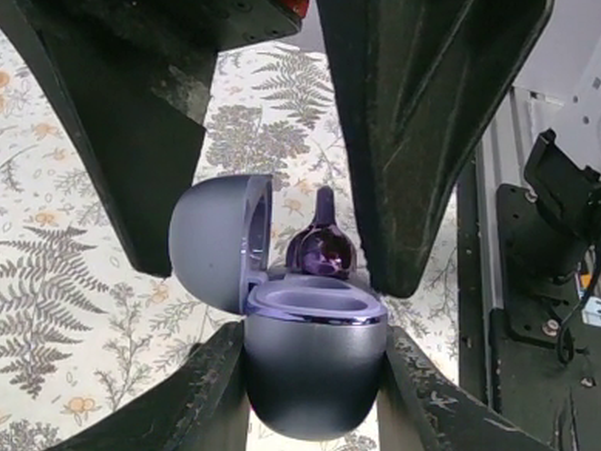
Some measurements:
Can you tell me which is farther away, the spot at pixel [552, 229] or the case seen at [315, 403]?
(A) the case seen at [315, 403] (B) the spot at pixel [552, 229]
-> B
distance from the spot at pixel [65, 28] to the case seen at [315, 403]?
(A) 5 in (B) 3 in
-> A
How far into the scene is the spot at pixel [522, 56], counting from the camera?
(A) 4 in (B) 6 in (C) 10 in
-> B
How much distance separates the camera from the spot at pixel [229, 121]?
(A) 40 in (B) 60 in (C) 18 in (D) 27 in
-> D
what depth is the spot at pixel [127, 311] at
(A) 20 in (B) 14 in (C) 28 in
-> A
